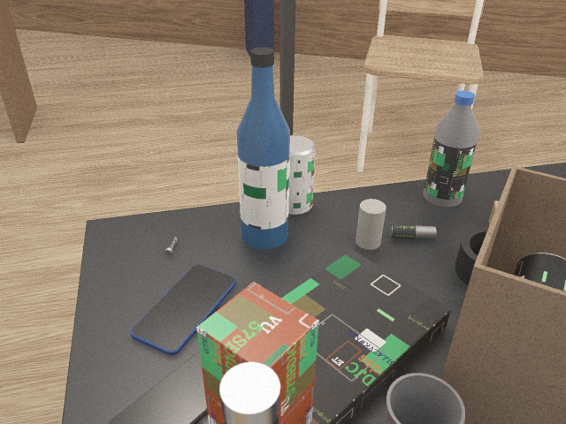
In this image, the depth of the bottle at [452, 153] is roughly 86.2 centimeters.
The point at [381, 276] sits 72.7 centimeters from the camera.
Relative to the camera, the battery at [413, 231] sits at a depth of 83.5 centimeters.
Compared with the phone at [183, 309], the point at [61, 348] is farther from the lens by 75.4 centimeters.
From where the picture was taken, the cylinder at [370, 223] is about 79.4 centimeters away.
The real-world distance between the cylinder at [370, 223] and the bottle at [452, 153] is approximately 19.7 centimeters.
The point at [560, 160] appears at a camera distance of 233.9 centimeters.
From the point at [366, 71] to the battery at [413, 231] it is 129.1 centimeters.
